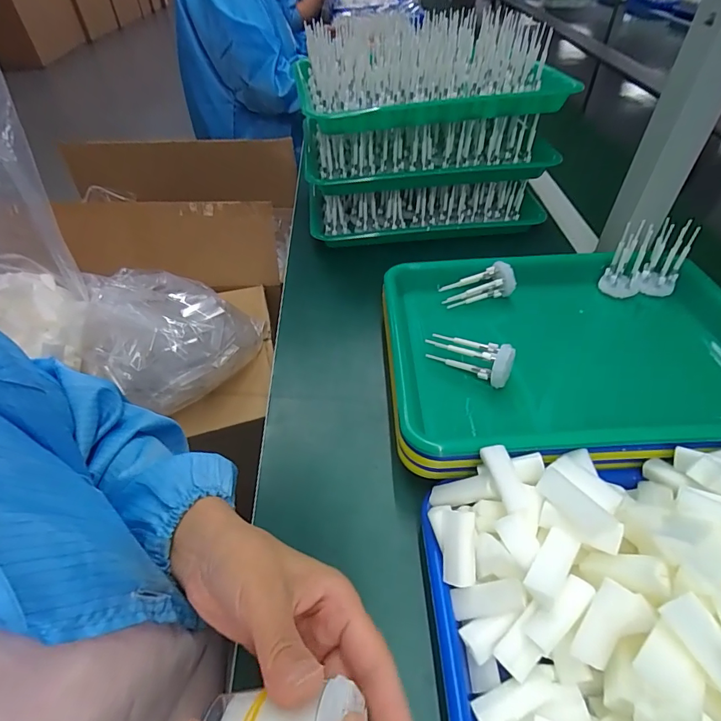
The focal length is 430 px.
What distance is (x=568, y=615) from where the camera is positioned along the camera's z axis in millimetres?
241

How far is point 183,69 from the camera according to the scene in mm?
1107

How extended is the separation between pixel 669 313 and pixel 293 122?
1.02m

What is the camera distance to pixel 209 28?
3.298ft

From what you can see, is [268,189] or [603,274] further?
[268,189]

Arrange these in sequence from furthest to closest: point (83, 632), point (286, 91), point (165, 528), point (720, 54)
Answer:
point (286, 91), point (720, 54), point (165, 528), point (83, 632)

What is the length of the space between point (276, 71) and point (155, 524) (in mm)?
1084

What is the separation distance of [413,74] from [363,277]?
24.4 centimetres

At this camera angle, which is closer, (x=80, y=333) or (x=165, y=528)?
(x=165, y=528)

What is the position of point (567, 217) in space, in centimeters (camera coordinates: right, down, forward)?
(32.4, -22.3, 67.2)

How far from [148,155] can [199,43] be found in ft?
0.97

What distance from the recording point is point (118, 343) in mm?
621

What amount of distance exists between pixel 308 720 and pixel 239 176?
44.98 inches

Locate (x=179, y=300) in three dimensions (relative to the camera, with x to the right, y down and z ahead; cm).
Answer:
(-27.1, -8.9, 64.2)

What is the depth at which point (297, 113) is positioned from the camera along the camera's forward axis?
1.10 meters

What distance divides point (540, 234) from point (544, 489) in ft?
1.44

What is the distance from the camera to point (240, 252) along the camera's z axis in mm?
885

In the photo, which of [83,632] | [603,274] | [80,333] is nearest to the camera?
[83,632]

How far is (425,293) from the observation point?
1.566ft

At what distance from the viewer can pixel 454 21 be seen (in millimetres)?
572

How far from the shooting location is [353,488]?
1.187 feet

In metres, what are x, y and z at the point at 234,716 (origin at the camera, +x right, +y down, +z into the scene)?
(-0.053, 0.150, 0.181)

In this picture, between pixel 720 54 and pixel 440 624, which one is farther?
pixel 720 54
